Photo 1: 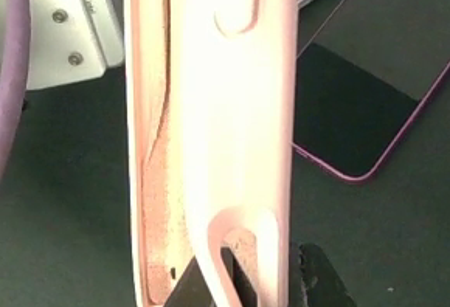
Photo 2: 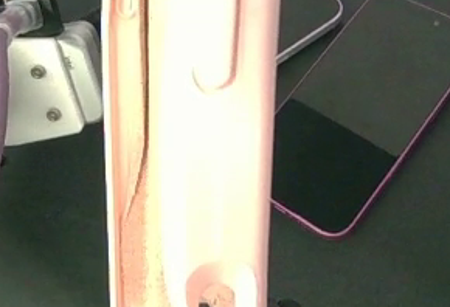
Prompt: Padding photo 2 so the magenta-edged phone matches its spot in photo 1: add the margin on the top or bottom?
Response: bottom

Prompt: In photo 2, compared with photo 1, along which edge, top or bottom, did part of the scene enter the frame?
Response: top

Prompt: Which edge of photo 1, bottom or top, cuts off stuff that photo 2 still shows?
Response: top

